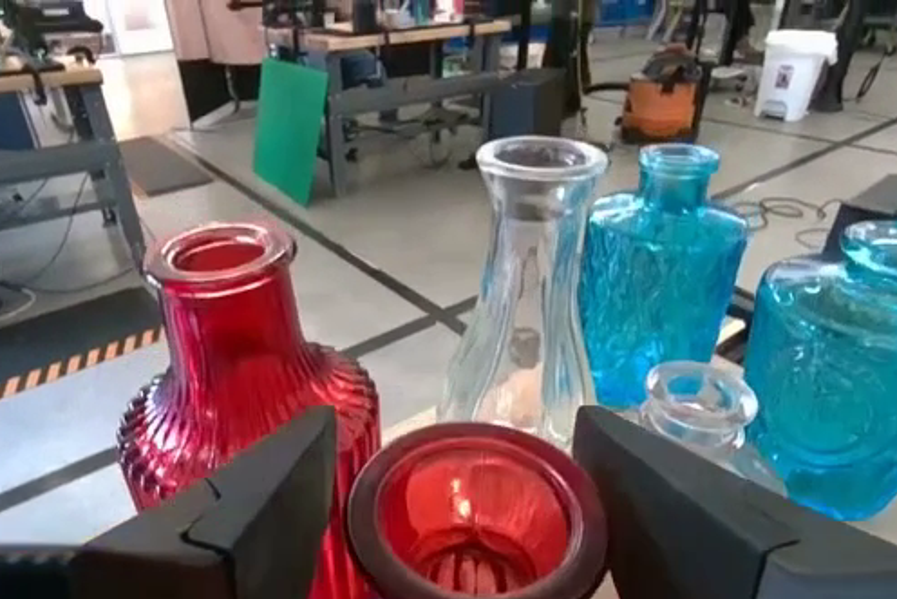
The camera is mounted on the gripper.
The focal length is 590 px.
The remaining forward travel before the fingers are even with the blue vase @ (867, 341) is 6.6 cm.
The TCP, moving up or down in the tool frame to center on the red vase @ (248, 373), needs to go 0.7 cm up.
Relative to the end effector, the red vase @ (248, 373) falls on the left.
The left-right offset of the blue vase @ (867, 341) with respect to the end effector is 12.6 cm to the right.
